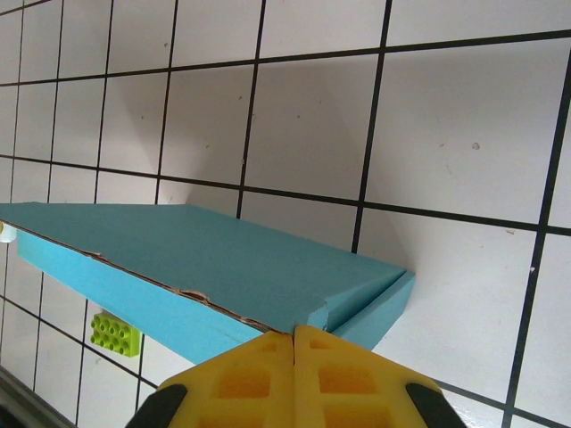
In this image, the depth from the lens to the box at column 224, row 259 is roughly 0.157 m.
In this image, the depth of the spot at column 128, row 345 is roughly 0.342 m.
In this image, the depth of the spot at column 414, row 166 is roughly 0.216 m.
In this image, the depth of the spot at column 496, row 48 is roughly 0.194 m.
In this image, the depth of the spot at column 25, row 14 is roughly 0.465 m.
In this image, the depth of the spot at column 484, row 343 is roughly 0.197 m.
